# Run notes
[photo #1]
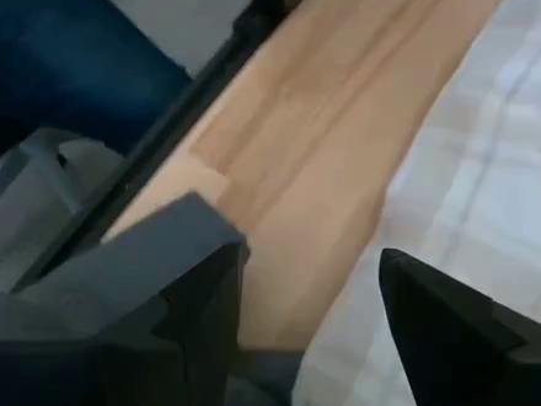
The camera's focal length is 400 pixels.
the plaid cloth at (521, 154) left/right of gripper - right
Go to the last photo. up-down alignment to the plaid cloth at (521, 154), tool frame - up: 0.007 metres
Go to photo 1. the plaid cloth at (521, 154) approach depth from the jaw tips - 0.088 metres
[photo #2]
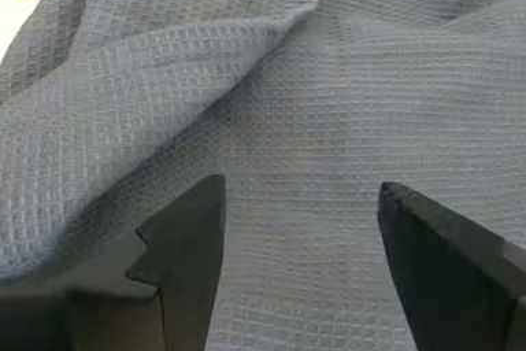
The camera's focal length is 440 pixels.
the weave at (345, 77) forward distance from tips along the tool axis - 0.082 metres
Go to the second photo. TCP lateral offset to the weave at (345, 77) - right: 0.024 metres
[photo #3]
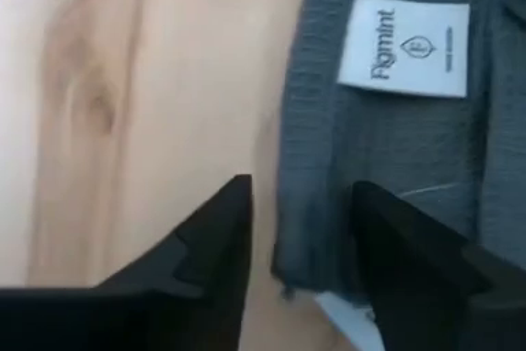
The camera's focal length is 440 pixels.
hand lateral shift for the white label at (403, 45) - right: 0.027 metres
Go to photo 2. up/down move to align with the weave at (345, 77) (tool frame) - up: 0.008 metres
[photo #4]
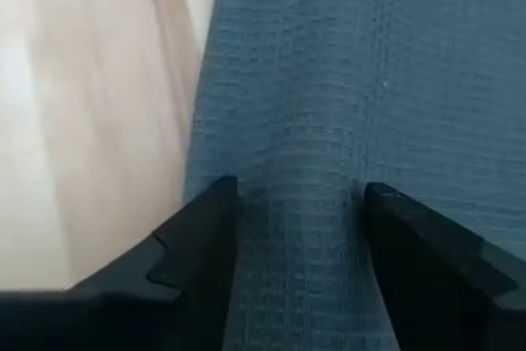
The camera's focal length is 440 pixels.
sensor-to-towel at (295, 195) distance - 0.107 metres
